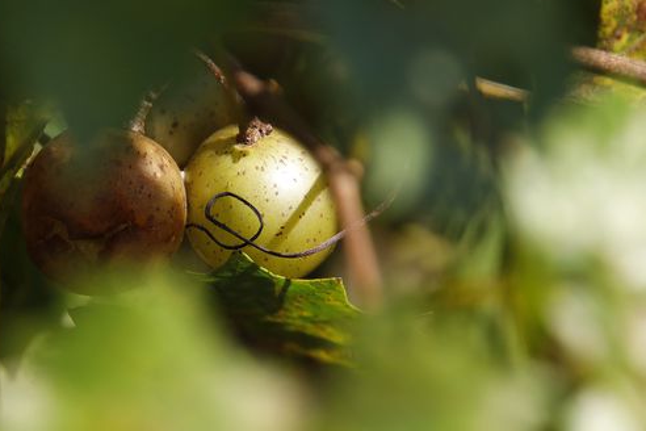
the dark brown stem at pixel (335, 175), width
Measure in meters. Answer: About 0.003 meters across.
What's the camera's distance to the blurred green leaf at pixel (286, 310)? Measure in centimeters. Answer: Somewhere near 22.9 centimeters.
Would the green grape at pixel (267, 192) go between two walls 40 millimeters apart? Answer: yes
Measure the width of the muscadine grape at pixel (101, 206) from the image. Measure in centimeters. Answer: It's about 2.4 centimeters across.
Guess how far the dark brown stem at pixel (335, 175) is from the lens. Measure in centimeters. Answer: It's about 22.6 centimeters away.
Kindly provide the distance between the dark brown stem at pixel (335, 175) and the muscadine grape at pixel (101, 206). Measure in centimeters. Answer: roughly 3.4 centimeters
